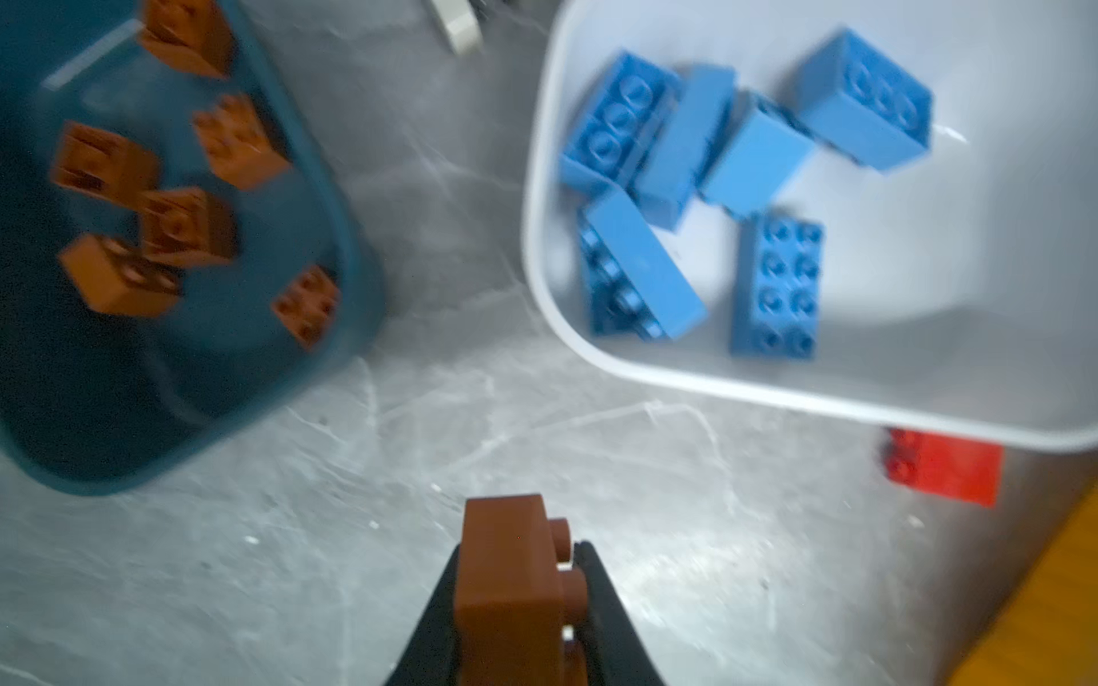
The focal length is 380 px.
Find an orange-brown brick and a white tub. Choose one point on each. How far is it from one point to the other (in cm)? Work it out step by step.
Orange-brown brick: pixel (100, 165), depth ≈ 20.2 cm
White tub: pixel (958, 324), depth ≈ 20.3 cm
Gap in the image plane ≈ 46.0 cm
Depth gap = 20.3 - 20.2 = 0.1 cm
Straight-line distance = √(gap in the image plane² + depth gap²) = √(46.0² + 0.1²) = 46.0 cm
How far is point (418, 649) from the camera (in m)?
0.06
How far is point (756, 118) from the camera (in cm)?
17.3
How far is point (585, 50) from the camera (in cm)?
17.4
